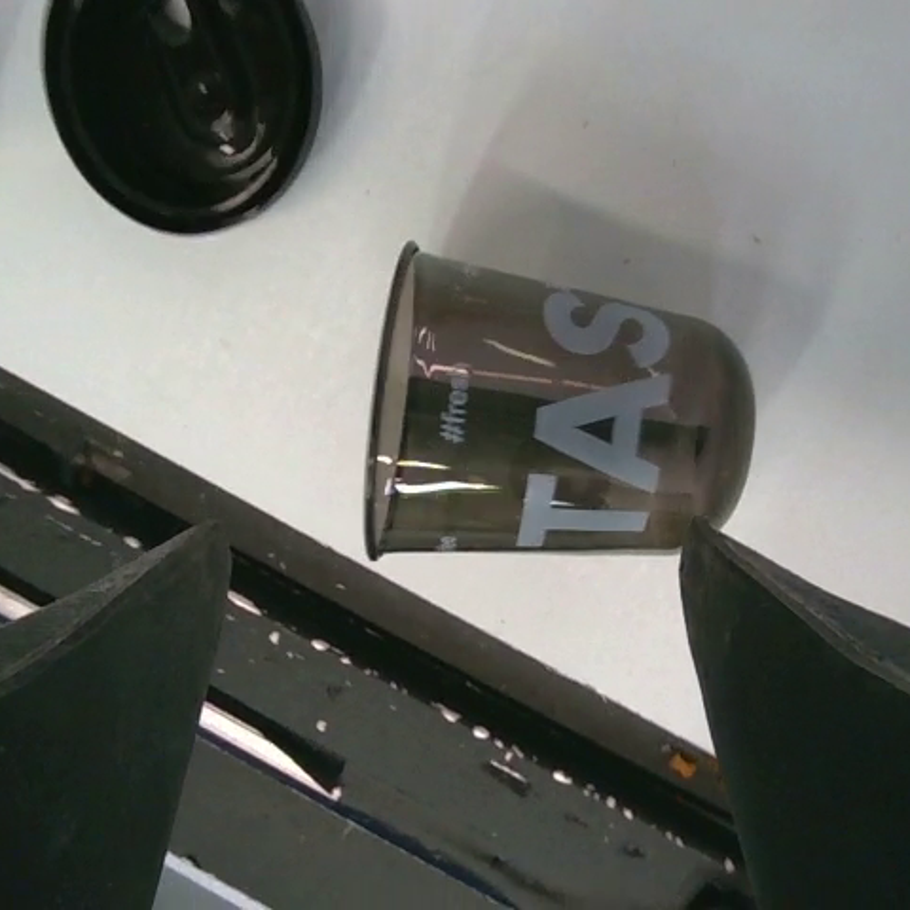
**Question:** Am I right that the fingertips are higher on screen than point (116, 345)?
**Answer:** no

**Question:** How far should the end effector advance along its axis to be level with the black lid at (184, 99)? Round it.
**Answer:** 7 in

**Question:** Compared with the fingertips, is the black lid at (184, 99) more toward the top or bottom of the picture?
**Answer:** top

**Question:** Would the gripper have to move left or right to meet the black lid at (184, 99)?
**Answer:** left

